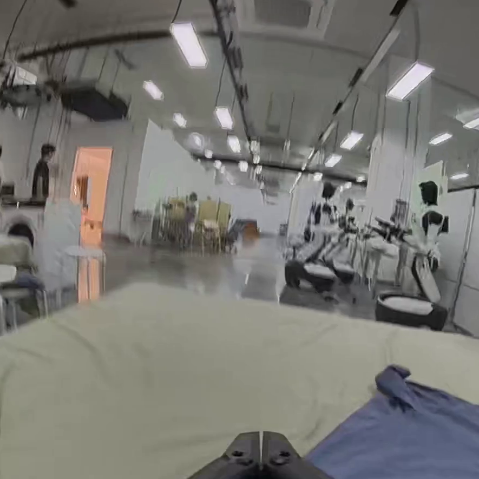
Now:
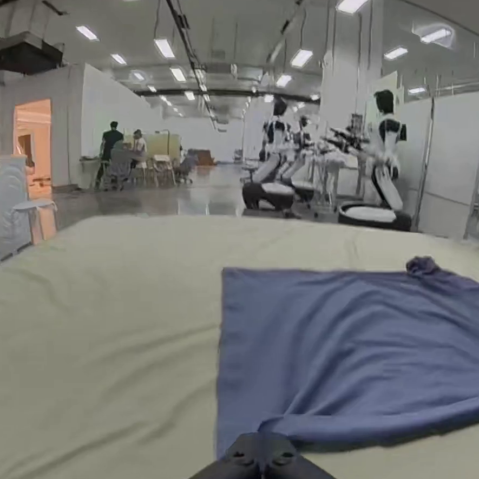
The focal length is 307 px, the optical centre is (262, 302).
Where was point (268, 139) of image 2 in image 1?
[314, 220]
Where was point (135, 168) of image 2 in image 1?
[184, 230]
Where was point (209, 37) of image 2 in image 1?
[266, 111]
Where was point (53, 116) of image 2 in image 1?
[112, 164]
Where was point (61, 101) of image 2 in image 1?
[122, 152]
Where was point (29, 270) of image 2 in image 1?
[79, 333]
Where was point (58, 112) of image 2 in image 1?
[118, 162]
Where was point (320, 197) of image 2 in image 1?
[359, 280]
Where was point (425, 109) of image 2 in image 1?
[467, 198]
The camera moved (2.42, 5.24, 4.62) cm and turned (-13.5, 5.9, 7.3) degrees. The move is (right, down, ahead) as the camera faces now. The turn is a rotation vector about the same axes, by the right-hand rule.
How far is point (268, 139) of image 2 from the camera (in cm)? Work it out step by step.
Same point in image 1: (314, 220)
Lens distortion: too large to triangulate
Estimated depth ≈ 390.9 cm
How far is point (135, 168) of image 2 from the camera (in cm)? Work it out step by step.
Same point in image 1: (184, 230)
Lens distortion: too large to triangulate
Estimated depth ≈ 647.5 cm
